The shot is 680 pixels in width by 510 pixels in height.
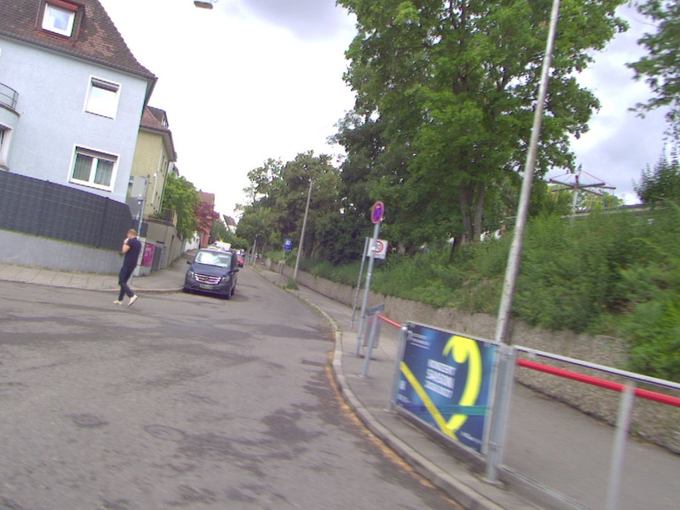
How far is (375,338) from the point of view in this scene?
53.4 ft

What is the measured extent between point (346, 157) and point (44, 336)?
98.5 feet

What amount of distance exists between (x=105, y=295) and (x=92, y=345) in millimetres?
8126

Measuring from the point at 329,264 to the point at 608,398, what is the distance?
3921 centimetres

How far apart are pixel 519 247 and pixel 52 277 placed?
13927 millimetres

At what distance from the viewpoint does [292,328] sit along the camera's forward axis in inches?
627

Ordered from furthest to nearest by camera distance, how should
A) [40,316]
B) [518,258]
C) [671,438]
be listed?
[518,258], [40,316], [671,438]

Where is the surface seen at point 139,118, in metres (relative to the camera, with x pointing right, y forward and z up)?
(-8.62, 23.47, 5.66)

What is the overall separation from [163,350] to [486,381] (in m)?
4.81

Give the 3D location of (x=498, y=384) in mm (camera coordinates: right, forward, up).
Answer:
(1353, 5081, -1082)

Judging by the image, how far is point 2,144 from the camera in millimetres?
24857

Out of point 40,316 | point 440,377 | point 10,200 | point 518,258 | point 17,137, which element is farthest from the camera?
point 17,137

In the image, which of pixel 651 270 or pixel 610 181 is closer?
pixel 651 270

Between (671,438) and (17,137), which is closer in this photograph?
(671,438)

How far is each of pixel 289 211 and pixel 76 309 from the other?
4086 centimetres

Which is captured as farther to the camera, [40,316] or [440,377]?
[40,316]

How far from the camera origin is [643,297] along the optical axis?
9502 millimetres

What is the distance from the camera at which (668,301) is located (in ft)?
30.0

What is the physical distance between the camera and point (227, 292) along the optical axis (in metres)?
21.9

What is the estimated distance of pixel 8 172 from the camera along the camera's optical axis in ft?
67.9

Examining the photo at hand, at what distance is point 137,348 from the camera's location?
7.97m

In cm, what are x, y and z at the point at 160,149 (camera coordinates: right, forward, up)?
(-1220, 3709, 690)

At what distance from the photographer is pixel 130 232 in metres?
21.3
